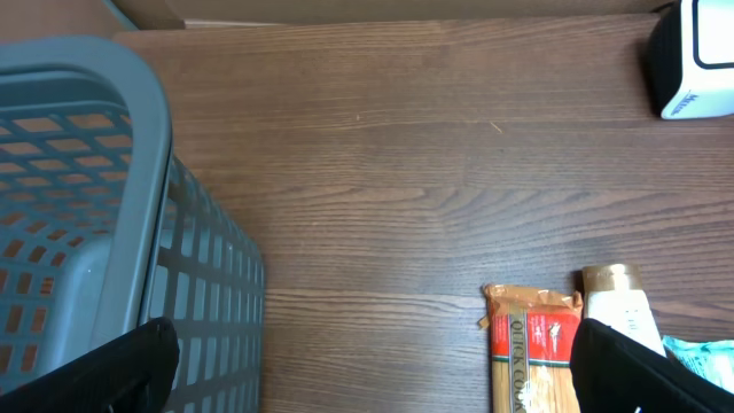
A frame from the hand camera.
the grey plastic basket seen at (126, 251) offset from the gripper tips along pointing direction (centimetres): 5.4
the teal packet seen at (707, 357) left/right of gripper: right
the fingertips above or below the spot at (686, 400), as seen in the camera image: above
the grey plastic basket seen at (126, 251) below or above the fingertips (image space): above
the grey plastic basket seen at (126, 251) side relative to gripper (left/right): left
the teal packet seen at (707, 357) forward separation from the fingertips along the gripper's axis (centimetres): 16.9
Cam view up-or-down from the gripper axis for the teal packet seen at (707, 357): down
